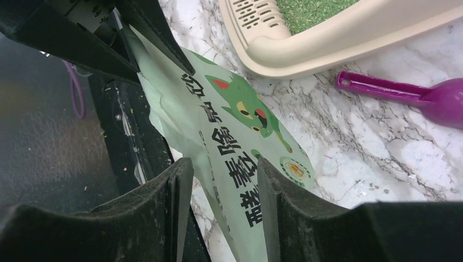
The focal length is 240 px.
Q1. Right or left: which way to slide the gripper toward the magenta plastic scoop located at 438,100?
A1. Right.

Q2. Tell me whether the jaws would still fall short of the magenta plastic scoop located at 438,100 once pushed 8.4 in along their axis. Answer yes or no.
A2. No.

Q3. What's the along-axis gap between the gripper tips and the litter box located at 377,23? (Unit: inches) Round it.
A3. 7 in.

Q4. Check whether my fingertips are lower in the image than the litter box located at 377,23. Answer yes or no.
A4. Yes.

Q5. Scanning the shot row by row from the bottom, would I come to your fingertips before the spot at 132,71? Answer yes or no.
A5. Yes.

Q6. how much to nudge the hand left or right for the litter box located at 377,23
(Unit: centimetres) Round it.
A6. 16 cm to the right.

